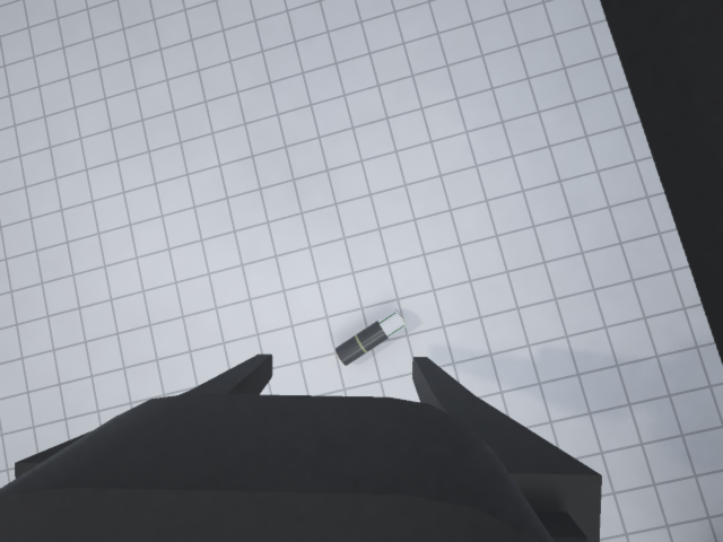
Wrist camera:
### Hey, is the battery within 0.052 m of your fingertips right now? (Y/N)
N

### Q: how far are the fingertips from pixel (672,333)?
About 0.227 m

### L/R offset to pixel (649,167) from the tips?
Right 0.205 m

### State the distance between the gripper fingertips and pixel (242,217).
About 0.151 m

